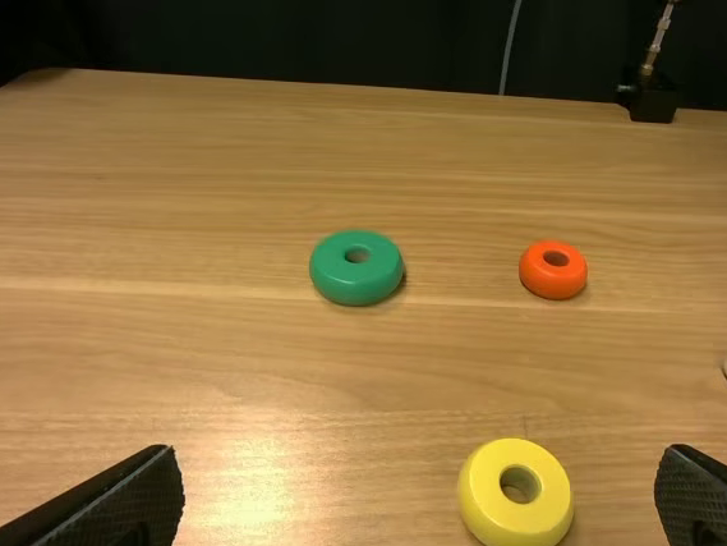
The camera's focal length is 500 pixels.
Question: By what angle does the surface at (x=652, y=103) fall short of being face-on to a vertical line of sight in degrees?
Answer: 86°

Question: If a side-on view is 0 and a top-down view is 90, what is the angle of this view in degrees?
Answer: 40°

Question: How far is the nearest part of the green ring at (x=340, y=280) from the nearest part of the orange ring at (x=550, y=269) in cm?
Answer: 7.6 centimetres

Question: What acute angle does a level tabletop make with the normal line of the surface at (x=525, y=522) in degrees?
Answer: 87°

